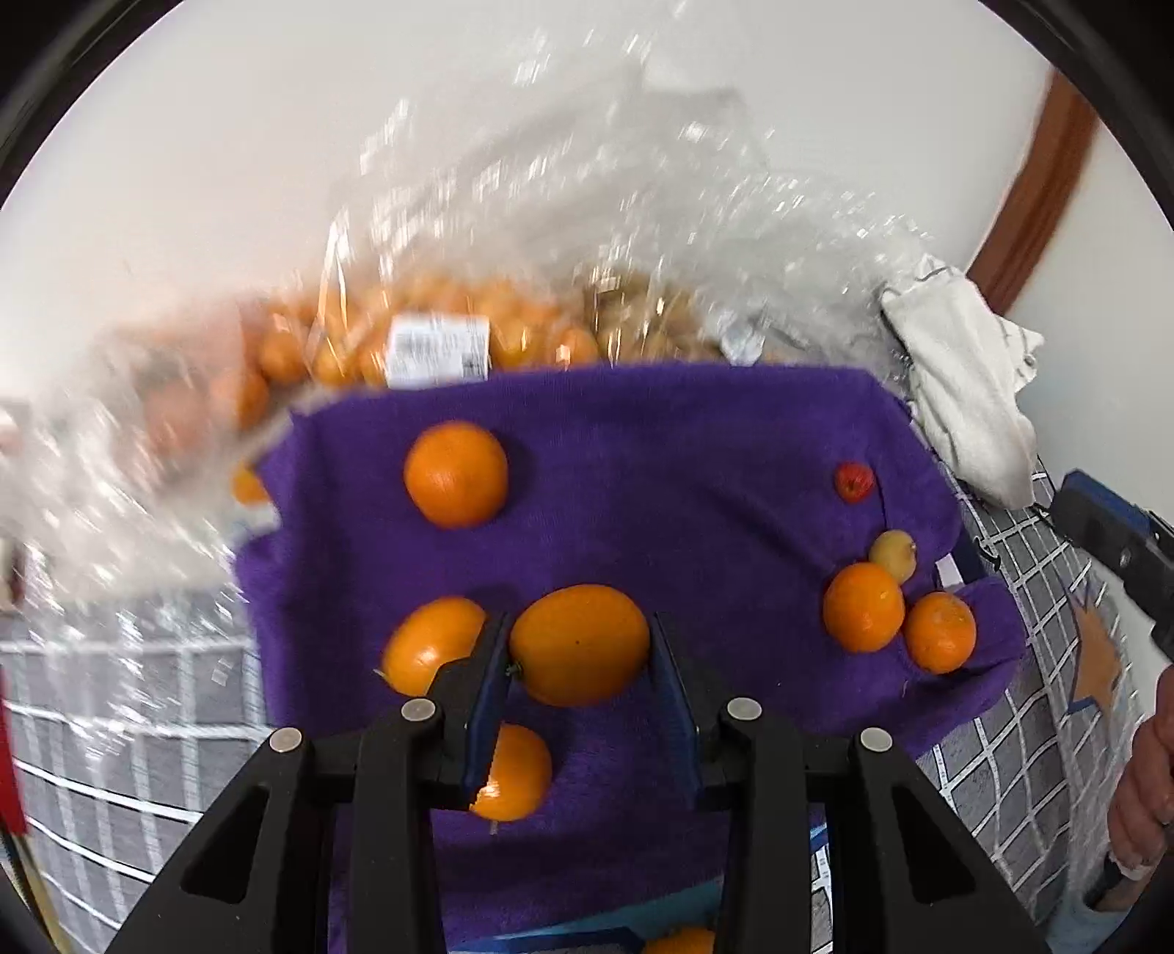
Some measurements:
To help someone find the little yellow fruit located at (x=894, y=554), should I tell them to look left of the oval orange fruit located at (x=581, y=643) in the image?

no

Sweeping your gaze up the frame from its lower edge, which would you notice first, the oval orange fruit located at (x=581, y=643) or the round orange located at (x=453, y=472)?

the oval orange fruit

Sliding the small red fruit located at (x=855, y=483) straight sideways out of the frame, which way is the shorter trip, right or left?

right

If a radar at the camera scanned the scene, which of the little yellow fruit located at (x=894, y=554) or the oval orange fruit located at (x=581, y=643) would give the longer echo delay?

the little yellow fruit

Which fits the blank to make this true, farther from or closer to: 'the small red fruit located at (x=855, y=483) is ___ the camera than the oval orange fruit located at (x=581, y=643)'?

farther from

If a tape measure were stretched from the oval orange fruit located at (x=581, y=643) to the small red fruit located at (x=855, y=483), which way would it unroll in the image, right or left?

right

